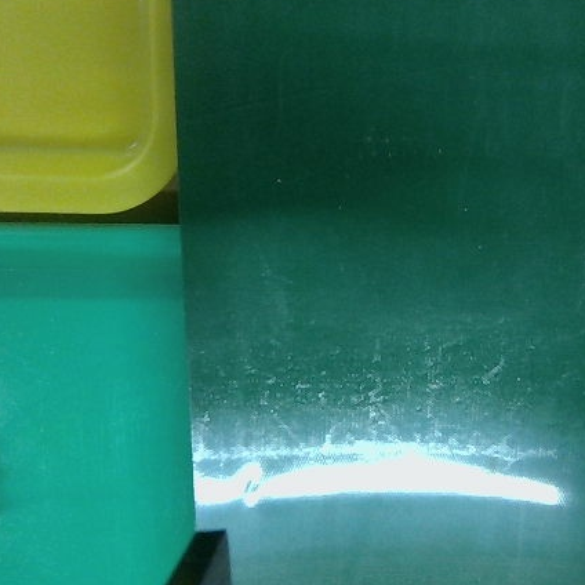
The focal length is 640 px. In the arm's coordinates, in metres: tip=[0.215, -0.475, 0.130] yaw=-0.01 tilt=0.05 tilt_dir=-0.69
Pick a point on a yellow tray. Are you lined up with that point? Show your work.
Yellow tray: at (53, 72)
Where the gripper would land: (399, 448)
Error right in the picture ~ -0.135 m
Error up in the picture ~ 0.142 m
Picture right, in the arm's axes = (cos(yaw), sin(yaw)) = (cos(-0.01), sin(-0.01)) = (1.000, -0.010)
Picture up, in the arm's axes = (-sin(yaw), cos(yaw)) = (0.010, 1.000)
Move = error right * picture right + error up * picture up = -0.135 * (1.000, -0.010) + 0.142 * (0.010, 1.000) = (-0.134, 0.143) m
New position = tip + move = (0.215, -0.475) + (-0.134, 0.143) = (0.081, -0.332) m
Distance to move = sqrt((-0.134)**2 + 0.143**2) = 0.196 m
Lined up (within 0.02 m)? 0.196 >= 0.02, so no
